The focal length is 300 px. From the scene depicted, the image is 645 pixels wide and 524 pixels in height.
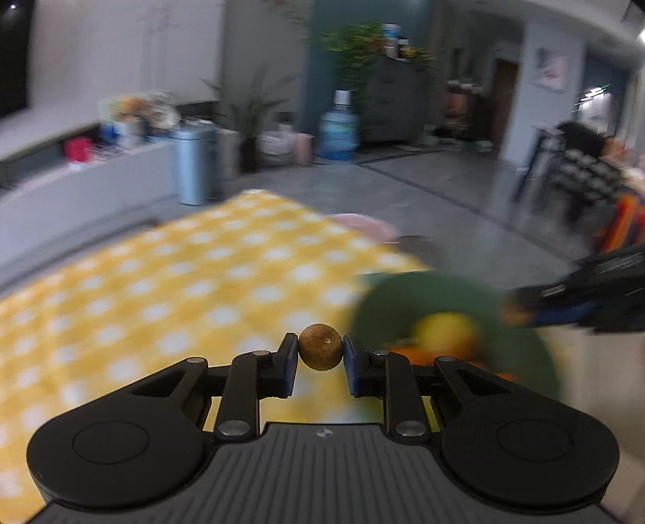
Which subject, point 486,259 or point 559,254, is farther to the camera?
point 559,254

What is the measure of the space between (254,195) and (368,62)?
2.239 m

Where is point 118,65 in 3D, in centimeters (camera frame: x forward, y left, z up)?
(104.6, 110.8, 110.4)

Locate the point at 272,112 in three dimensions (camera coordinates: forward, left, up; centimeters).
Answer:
(201.0, 38.5, 117.6)

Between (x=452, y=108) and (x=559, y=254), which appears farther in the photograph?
(x=452, y=108)

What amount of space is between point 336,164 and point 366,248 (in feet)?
6.241

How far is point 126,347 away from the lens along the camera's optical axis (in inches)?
10.13

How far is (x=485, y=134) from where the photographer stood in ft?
13.577

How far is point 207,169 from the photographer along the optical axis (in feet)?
4.477

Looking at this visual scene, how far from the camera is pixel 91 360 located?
0.233 meters

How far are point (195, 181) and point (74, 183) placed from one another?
647 millimetres

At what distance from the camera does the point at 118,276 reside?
0.343 m

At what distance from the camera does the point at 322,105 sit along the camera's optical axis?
2266 mm

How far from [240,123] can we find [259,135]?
16.8 centimetres

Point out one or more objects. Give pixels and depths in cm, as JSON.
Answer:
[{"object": "small brown fruit", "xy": [321, 352], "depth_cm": 12.8}, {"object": "yellow checked cloth", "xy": [161, 298], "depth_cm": 32.1}, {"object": "blurred green bowl", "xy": [383, 298], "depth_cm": 27.5}]

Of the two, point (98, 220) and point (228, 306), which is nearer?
point (228, 306)

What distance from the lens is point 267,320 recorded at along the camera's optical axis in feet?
1.044

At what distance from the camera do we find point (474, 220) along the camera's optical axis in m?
1.671
